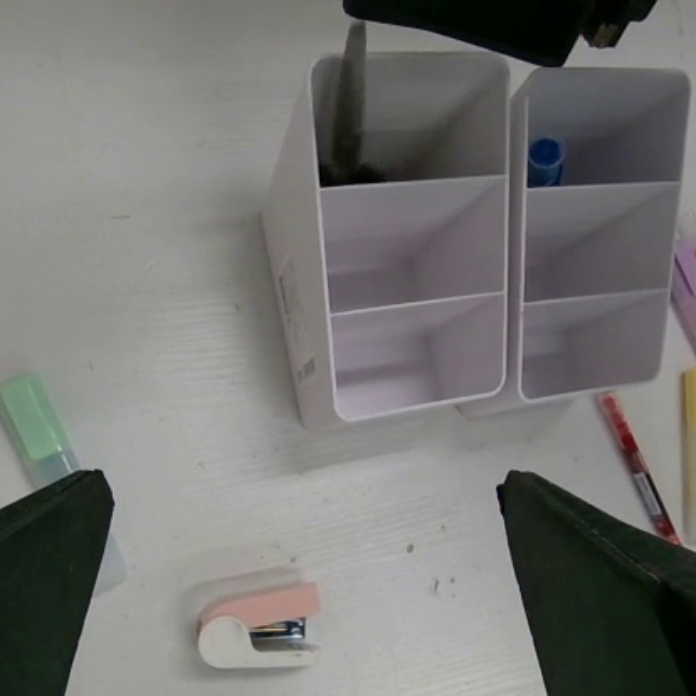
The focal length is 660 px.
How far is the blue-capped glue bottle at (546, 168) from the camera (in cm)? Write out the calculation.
Physical size: about 2.2 cm
Edge pixels: (546, 137), (546, 185)
Size in pixels = 185 - 137 = 48 px
Depth = focal length * physical size / size in pixels = 660 * 2.2 / 48 = 30.3 cm
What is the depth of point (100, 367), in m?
0.356
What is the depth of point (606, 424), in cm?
43.7
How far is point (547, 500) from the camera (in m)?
0.123
